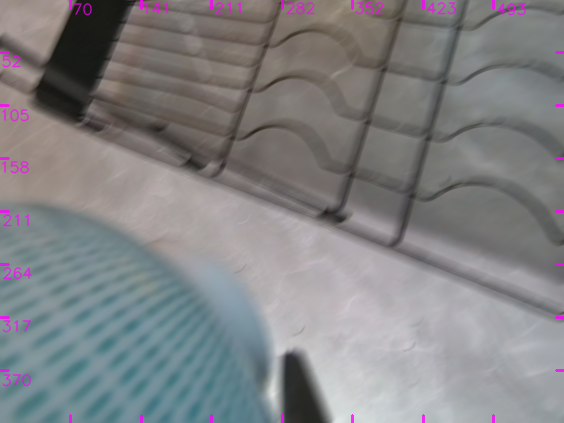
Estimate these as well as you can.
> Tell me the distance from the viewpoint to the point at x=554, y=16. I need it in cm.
25.2
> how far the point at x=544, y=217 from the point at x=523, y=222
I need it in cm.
1.0
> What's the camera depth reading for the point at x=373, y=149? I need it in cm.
27.6
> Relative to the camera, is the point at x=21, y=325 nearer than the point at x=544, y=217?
Yes.
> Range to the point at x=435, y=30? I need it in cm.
27.2
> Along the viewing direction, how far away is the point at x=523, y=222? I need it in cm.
24.7
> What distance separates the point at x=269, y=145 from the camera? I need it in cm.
30.0
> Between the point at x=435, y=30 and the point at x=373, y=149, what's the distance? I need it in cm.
9.0
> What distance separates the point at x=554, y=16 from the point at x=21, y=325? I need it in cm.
31.4
